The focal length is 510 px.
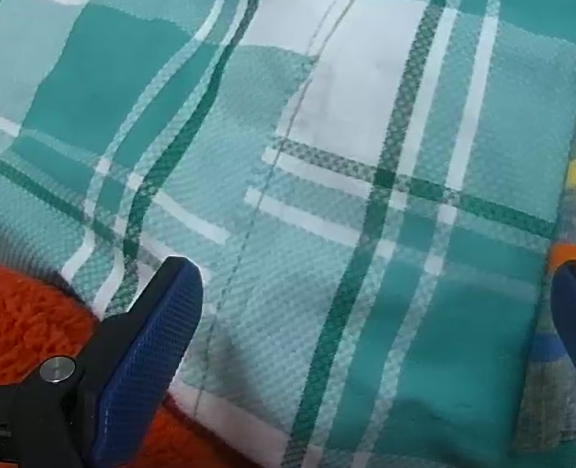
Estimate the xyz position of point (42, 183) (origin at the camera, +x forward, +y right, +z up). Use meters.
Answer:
(0.191, -0.102, 0.016)

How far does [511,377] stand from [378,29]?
0.441ft

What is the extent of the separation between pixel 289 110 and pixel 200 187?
4.3 cm

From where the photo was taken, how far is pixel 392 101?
0.168 m

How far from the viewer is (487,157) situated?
0.511 ft

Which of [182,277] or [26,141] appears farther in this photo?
[26,141]

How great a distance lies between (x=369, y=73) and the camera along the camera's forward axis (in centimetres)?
17.3

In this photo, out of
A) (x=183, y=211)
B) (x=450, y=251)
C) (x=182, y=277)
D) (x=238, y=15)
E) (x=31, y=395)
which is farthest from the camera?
(x=238, y=15)

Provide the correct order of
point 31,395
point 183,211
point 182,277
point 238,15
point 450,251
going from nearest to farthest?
1. point 31,395
2. point 182,277
3. point 450,251
4. point 183,211
5. point 238,15

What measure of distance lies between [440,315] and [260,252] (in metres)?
0.061

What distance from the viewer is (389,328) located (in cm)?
15.6

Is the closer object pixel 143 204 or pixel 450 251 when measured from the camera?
pixel 450 251

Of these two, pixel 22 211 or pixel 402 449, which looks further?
pixel 22 211

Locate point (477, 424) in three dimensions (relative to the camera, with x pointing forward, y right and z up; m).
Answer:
(0.147, 0.057, -0.064)

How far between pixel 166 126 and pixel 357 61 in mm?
77

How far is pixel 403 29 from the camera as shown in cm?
17.6

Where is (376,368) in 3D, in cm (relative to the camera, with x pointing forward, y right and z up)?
(15.6, 2.7, -4.3)

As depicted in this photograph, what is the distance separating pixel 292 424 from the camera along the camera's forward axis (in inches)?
6.42

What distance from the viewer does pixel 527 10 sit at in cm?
17.1

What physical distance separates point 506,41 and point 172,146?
0.133m

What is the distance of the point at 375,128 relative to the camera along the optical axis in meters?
0.167

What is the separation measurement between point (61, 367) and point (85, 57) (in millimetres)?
175

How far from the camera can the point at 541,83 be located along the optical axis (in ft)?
0.523
